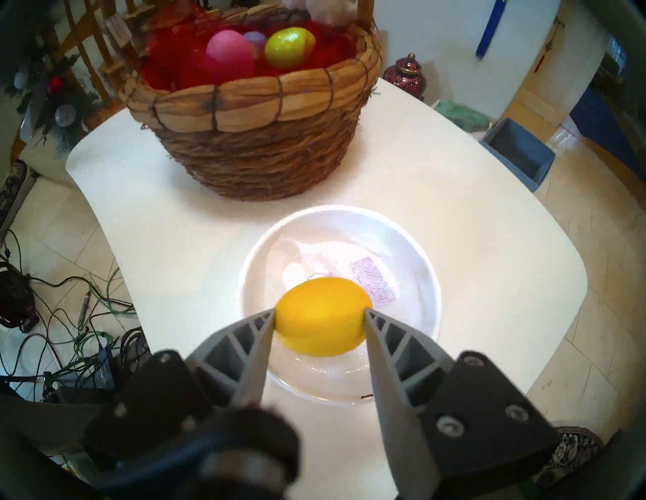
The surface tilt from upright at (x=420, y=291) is 21 deg.
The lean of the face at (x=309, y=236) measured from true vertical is 36 deg.
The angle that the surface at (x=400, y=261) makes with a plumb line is 18 deg.
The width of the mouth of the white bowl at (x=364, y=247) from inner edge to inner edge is 12.6 cm.
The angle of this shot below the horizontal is 64 deg.
